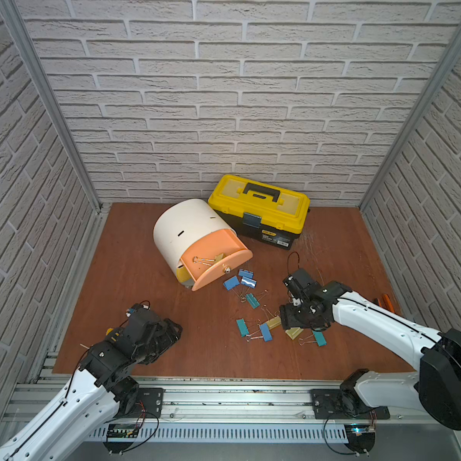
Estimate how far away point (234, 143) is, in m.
1.04
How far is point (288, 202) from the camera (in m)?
1.02
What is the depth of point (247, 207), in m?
1.01
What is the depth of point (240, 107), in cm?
93.2
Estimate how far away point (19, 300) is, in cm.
77.8
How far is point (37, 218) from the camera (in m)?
0.86
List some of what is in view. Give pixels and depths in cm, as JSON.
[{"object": "round white drawer cabinet", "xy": [182, 222], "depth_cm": 89.6}, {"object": "blue binder clip shiny", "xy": [249, 282], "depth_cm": 97.9}, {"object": "blue binder clip", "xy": [233, 281], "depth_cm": 98.6}, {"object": "yellow black toolbox", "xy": [275, 217], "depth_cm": 97.8}, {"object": "teal binder clip", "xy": [252, 300], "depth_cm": 94.0}]
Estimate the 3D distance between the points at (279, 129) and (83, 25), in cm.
65.9
